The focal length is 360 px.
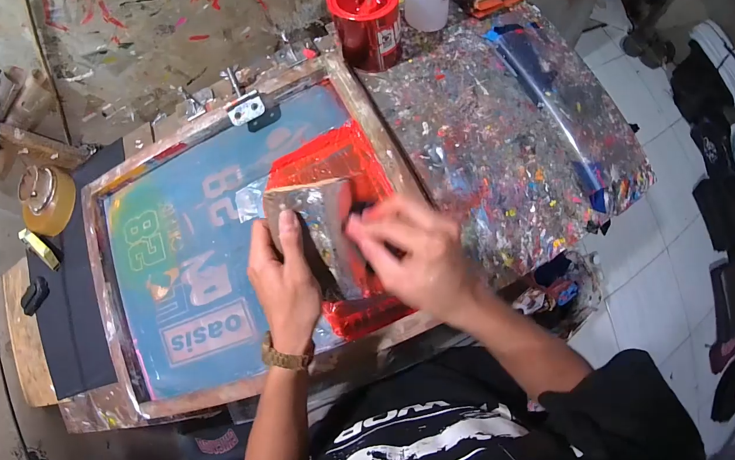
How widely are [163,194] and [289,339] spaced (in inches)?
16.15

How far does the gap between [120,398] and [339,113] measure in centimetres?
64.6

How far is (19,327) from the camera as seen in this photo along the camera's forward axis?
53.3cm

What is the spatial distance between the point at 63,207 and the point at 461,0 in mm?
932

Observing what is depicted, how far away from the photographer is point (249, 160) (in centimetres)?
56.2

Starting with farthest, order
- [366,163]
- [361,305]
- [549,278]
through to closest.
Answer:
1. [549,278]
2. [366,163]
3. [361,305]

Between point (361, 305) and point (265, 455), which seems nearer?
point (265, 455)

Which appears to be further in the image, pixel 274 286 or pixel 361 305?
pixel 361 305

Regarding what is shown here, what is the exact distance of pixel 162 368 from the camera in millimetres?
501

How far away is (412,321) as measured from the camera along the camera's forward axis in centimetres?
44.8

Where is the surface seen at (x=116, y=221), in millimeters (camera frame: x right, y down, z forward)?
(-469, -7, 563)

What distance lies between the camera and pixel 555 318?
36.75 inches

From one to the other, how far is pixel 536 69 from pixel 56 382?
1.130 m

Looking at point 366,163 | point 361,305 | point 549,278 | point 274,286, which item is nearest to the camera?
point 274,286

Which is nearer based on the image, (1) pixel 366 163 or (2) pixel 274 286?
(2) pixel 274 286

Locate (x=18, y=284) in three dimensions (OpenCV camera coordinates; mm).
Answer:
(-827, 165, 560)

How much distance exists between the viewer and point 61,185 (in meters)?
0.548

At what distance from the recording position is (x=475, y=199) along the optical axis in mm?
525

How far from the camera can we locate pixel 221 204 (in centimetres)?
55.0

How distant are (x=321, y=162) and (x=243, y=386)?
35.5 centimetres

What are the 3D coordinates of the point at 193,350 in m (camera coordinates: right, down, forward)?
(-0.266, 0.198, 0.503)

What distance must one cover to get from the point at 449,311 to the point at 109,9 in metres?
0.621

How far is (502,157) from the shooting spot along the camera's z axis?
53.7 cm
